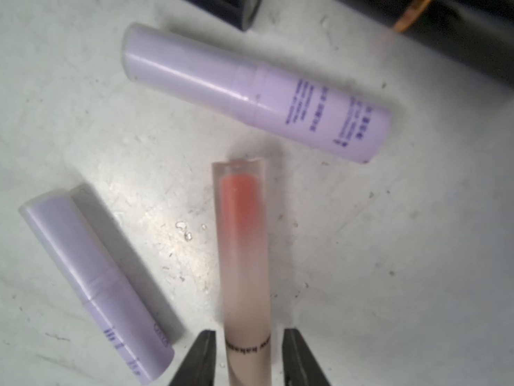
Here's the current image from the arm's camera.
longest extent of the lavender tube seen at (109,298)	81 mm
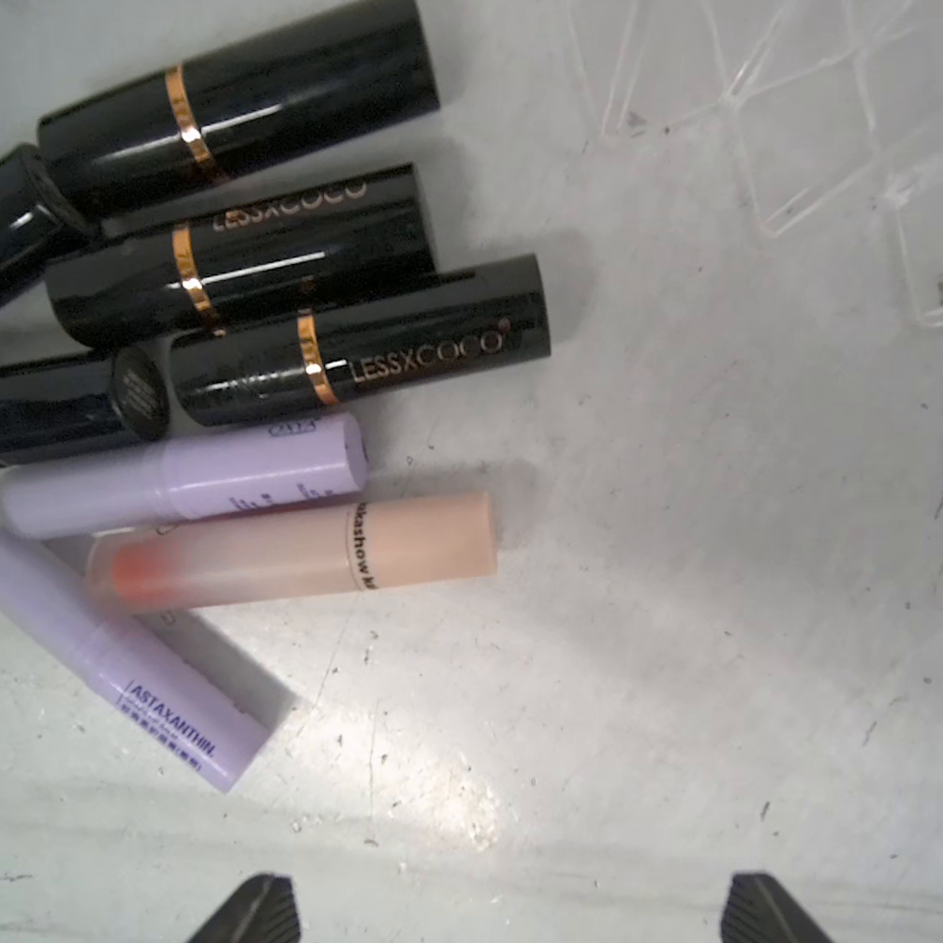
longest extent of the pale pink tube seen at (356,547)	94 mm
